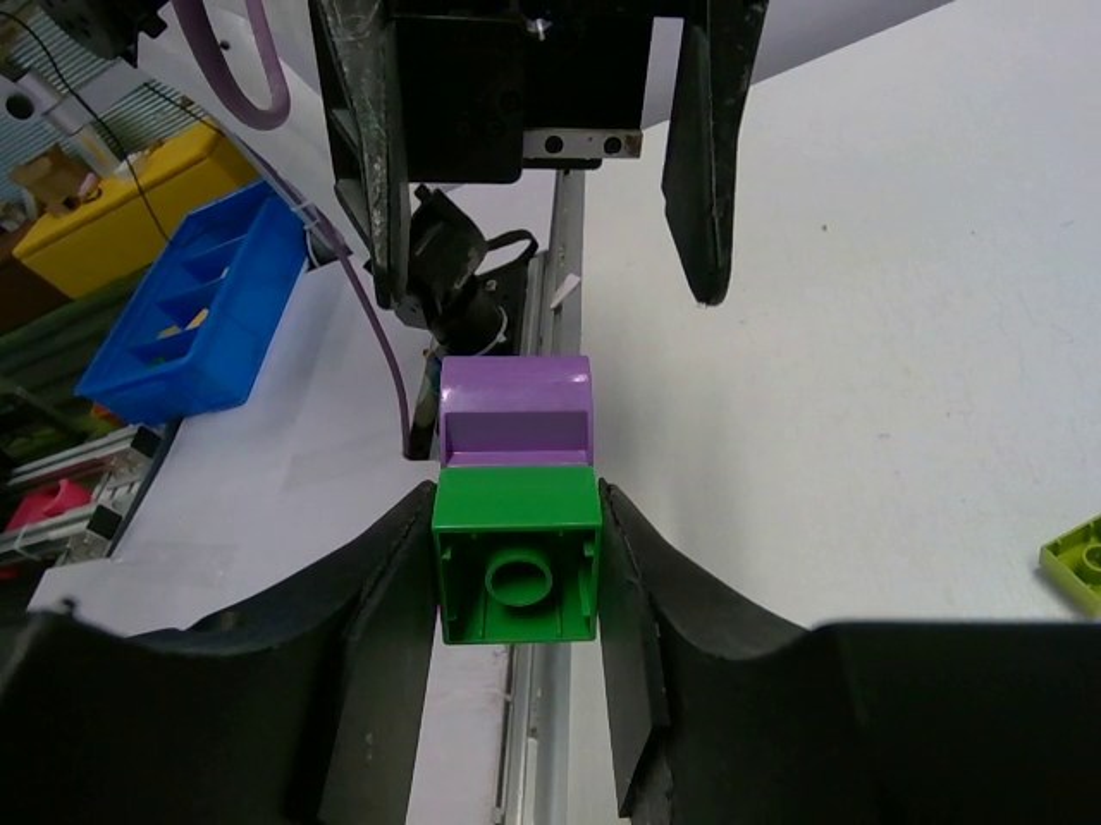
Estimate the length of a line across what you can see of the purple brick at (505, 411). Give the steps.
Real size ~ 3.1 cm
Edges: (441, 411), (592, 411)
Size in pixels = 592 - 441 = 151 px
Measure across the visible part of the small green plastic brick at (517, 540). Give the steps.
Real size ~ 3.5 cm
Edges: (517, 469), (519, 642)
Size in pixels = sqrt((519 - 517)**2 + (642 - 469)**2) = 173 px
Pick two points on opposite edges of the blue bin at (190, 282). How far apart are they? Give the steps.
Real size ~ 33.8 cm
Edges: (143, 421), (281, 200)
Size in pixels = sqrt((281 - 143)**2 + (421 - 200)**2) = 261 px
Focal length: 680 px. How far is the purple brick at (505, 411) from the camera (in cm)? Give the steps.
Distance from the camera = focal length * real size / size in pixels = 680 * 3.1 / 151 = 14.0 cm
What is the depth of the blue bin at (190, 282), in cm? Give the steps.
Distance from the camera = focal length * real size / size in pixels = 680 * 33.8 / 261 = 88.1 cm
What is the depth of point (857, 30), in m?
0.671
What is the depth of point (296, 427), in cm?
69.5
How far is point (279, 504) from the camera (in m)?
0.630
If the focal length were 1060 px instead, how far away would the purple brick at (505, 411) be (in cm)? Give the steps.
Distance from the camera = focal length * real size / size in pixels = 1060 * 3.1 / 151 = 21.8 cm
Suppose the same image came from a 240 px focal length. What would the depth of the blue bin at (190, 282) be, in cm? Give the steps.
Distance from the camera = focal length * real size / size in pixels = 240 * 33.8 / 261 = 31.1 cm
